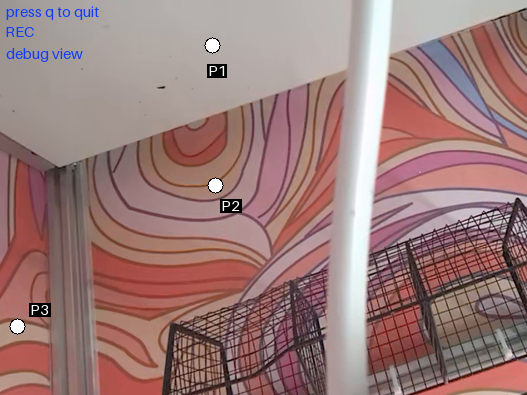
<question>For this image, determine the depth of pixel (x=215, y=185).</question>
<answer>67.8 centimeters.</answer>
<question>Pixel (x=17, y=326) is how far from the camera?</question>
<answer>60.9 centimeters.</answer>
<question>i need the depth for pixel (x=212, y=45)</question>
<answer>53.8 centimeters.</answer>
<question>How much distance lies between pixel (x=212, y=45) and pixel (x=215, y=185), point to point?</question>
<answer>19.7 centimeters.</answer>
